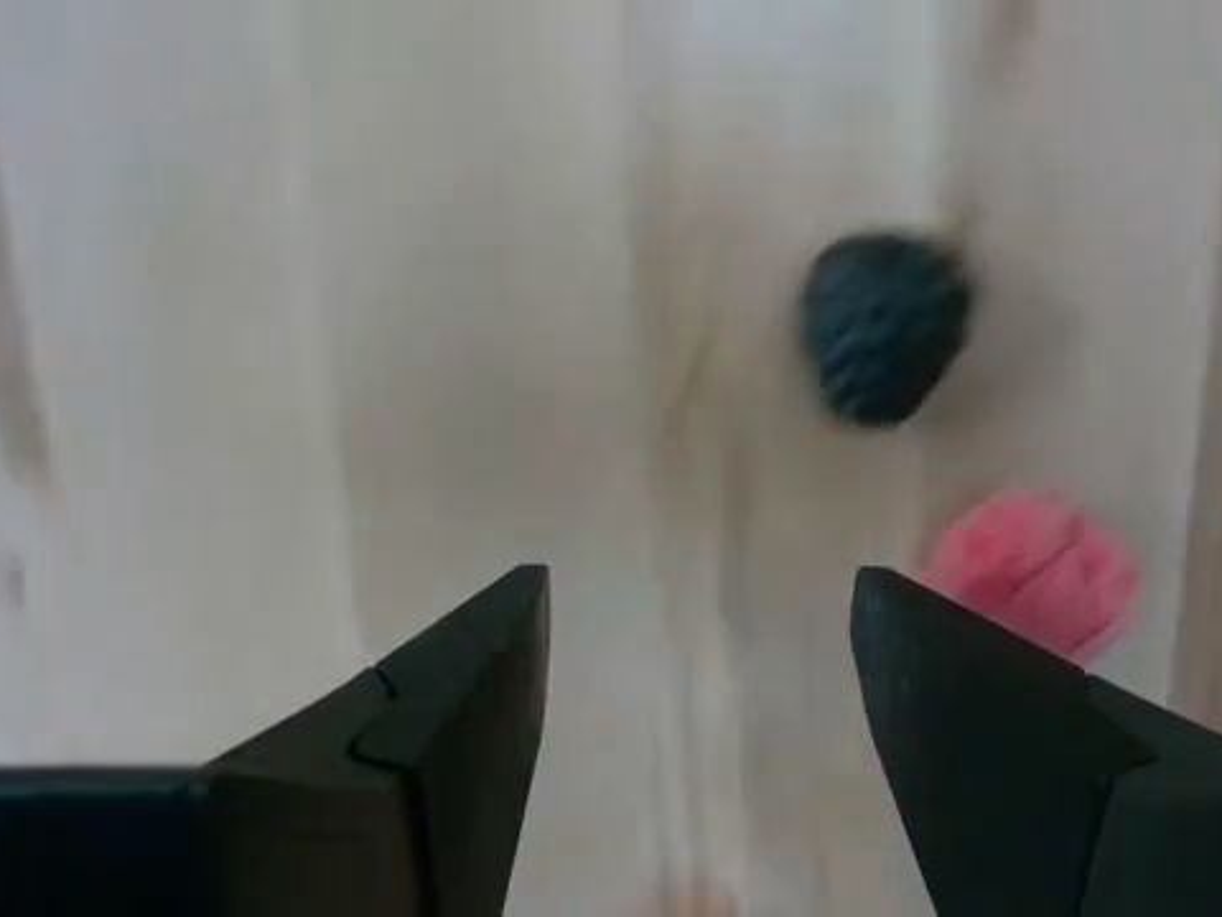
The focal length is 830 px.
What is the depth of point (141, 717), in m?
0.135
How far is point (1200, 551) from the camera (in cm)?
13.4
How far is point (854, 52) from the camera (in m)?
0.115
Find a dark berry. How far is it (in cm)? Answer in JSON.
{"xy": [889, 327], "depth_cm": 10.9}
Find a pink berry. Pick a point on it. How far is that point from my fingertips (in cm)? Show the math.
Where the fingertips would meet: at (719, 610), depth ≈ 11.0 cm
Pink berry: at (1032, 574), depth ≈ 12.0 cm
Ahead = object depth − fingertip depth = 12.0 − 11.0 = 1.0 cm
Right of the fingertips ≈ 4.7 cm
Down from the fingertips ≈ -0.3 cm
Straight-line distance = √(ahead² + right² + down²) = √(1.0² + 4.7² + (-0.3)²) = 4.8 cm
